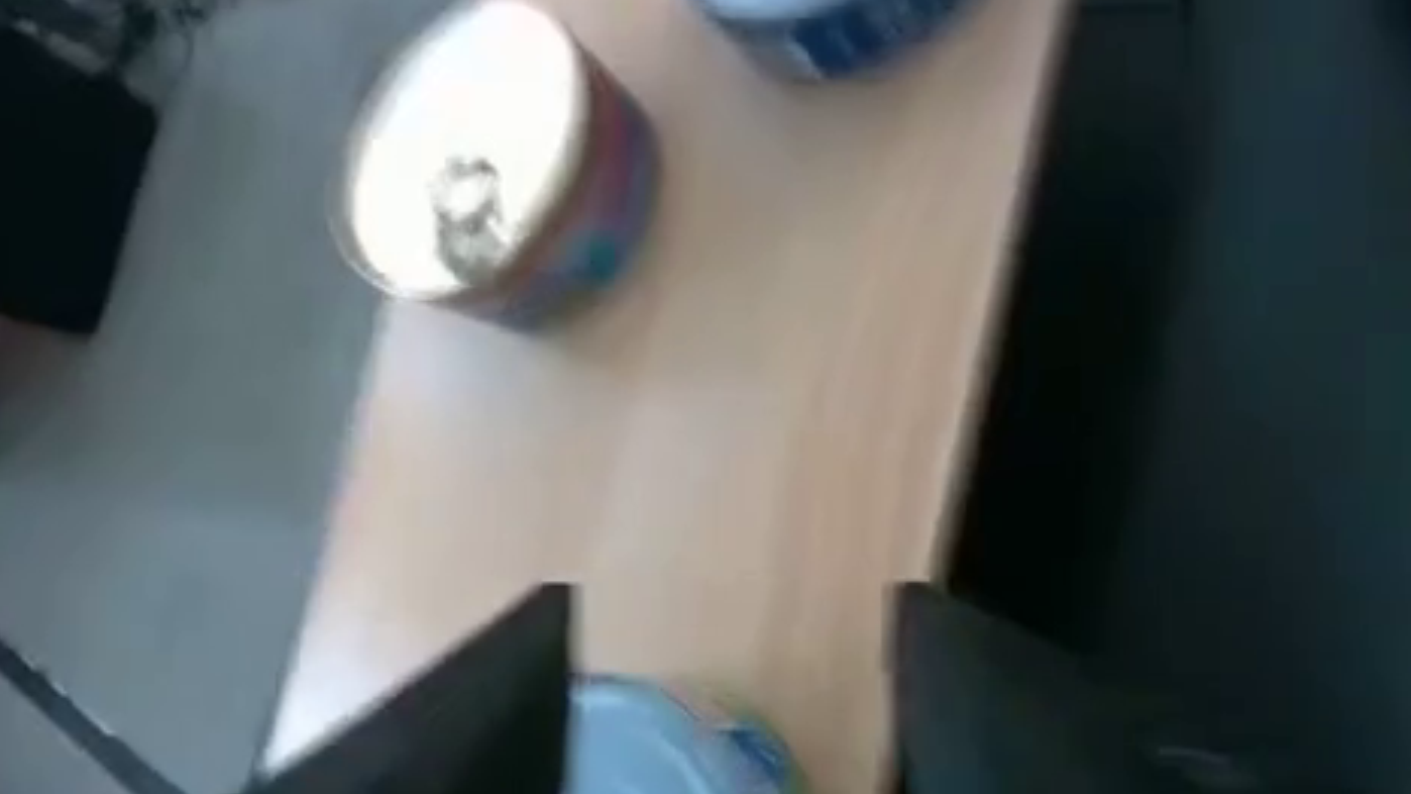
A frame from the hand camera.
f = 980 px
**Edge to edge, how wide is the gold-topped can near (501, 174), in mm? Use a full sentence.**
The breadth of the gold-topped can near (501, 174) is about 80mm.

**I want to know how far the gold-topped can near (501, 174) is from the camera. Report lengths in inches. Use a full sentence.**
From where the picture was taken, the gold-topped can near (501, 174) is about 9.8in away.

